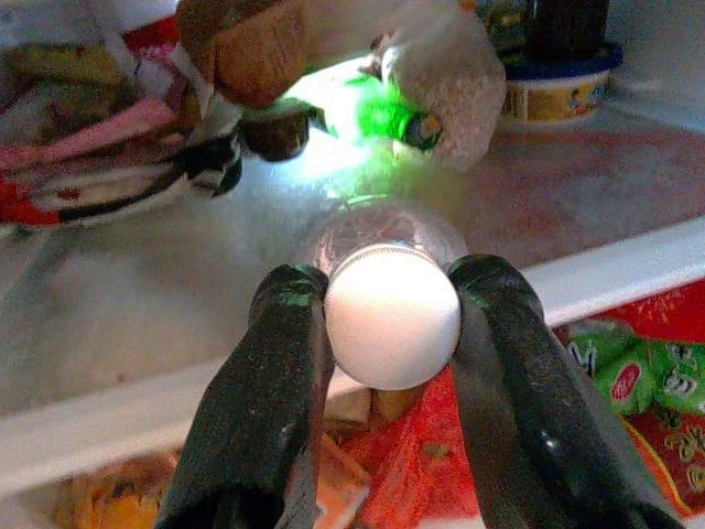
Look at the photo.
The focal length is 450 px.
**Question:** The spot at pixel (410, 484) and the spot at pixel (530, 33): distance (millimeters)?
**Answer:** ~404 millimeters

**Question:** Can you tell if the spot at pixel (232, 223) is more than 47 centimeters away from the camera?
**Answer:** no

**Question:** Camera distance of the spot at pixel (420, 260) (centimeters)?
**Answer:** ~9.0 centimeters

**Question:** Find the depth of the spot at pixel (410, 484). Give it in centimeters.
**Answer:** ~31.5 centimeters

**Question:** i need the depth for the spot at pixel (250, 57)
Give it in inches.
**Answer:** ~13.7 inches

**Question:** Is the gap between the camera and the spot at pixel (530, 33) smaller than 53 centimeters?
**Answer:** yes

